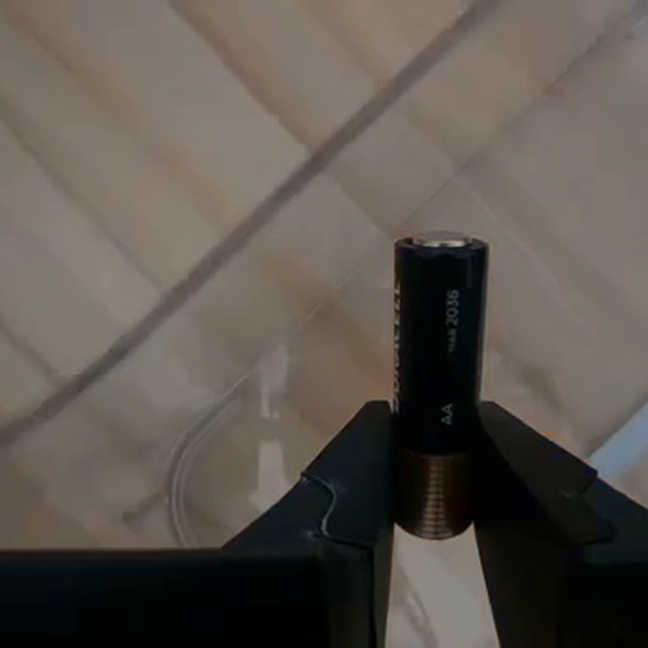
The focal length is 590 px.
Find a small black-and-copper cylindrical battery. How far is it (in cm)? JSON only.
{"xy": [440, 260], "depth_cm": 8.3}
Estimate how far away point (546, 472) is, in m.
0.076
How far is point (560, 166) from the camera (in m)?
0.161
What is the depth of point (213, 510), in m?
0.158
